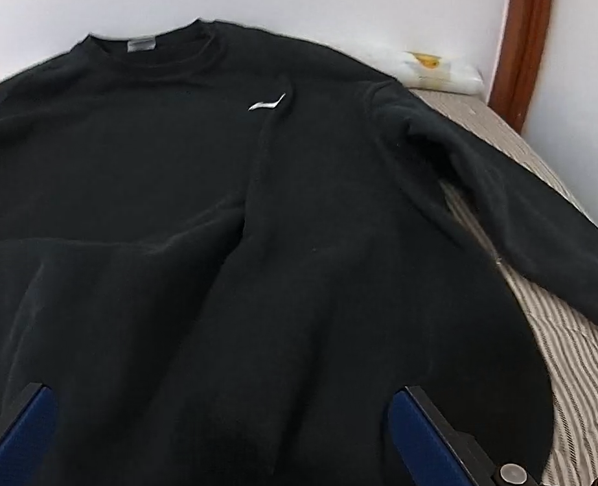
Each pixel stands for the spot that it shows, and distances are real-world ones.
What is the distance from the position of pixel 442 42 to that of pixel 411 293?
479mm

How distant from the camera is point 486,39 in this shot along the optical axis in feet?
1.77

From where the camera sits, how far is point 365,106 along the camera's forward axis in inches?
15.90

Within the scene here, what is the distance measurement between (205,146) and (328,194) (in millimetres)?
127

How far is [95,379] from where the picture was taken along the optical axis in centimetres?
15.0

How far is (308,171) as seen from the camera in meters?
0.33

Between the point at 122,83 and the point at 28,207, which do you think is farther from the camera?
the point at 122,83

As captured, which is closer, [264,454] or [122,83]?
[264,454]

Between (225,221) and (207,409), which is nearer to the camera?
(207,409)

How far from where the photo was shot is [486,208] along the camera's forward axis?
290 mm

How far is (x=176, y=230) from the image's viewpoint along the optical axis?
262 mm

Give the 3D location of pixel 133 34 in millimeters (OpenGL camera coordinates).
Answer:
(-203, 282, -445)

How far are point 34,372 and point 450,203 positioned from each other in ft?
1.07

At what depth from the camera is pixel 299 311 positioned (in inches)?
8.33

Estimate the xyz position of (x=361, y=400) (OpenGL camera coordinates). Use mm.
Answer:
(32, -73, -177)

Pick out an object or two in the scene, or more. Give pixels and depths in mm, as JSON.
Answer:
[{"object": "black sweatshirt", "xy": [151, 221], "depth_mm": 270}]

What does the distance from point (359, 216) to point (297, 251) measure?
0.06 meters

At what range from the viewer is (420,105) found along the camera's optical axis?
0.39 m
